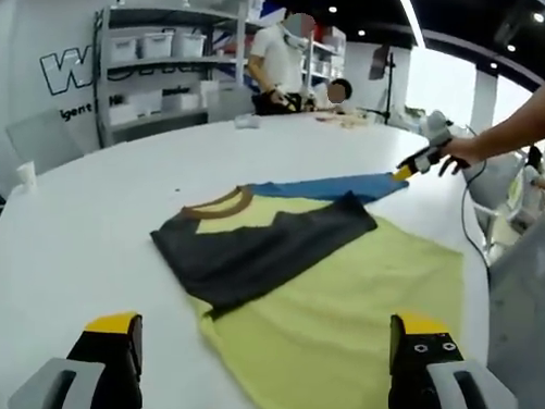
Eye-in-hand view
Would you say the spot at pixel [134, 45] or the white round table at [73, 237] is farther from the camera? the spot at pixel [134, 45]
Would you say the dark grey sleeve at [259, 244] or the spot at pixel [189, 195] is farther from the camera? the spot at pixel [189, 195]
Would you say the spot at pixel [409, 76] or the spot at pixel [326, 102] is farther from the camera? the spot at pixel [409, 76]
